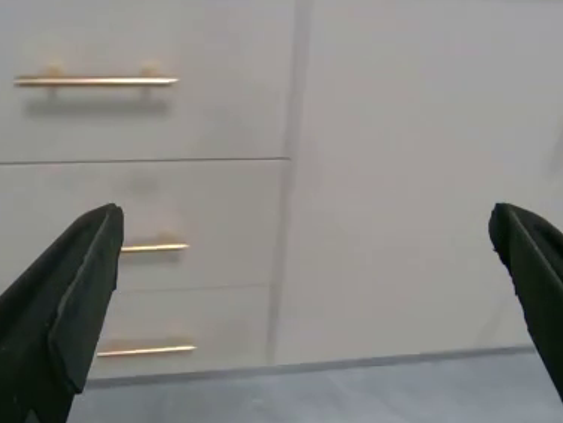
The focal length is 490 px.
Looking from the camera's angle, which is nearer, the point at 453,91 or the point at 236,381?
the point at 453,91

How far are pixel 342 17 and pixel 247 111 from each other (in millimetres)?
142

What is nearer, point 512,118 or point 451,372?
point 512,118

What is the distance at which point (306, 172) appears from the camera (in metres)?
0.623

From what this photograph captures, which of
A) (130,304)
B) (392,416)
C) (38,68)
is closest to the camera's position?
(38,68)

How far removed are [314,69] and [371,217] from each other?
24.6 cm

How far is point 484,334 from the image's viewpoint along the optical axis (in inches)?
37.62

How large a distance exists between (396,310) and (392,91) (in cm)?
42.4

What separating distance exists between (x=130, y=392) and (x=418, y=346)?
567 millimetres

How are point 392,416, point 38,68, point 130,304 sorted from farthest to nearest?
point 392,416
point 130,304
point 38,68

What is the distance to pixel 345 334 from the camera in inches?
34.01

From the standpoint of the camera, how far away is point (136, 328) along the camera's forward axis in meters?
0.750

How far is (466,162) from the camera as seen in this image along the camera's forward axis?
665 millimetres

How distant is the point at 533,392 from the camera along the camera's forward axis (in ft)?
3.364

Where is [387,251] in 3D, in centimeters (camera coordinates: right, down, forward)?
(16.2, 6.3, 74.8)

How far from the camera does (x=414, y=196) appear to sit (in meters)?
0.686

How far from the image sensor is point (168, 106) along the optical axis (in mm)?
532

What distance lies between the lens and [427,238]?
747mm

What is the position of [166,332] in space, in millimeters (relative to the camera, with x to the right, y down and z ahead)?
(-184, 194, 768)

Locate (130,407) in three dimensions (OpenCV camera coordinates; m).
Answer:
(-0.286, 0.372, 0.901)

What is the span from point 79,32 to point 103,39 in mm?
22

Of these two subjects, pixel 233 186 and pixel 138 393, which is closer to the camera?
pixel 233 186

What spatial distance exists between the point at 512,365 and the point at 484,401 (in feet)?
0.411
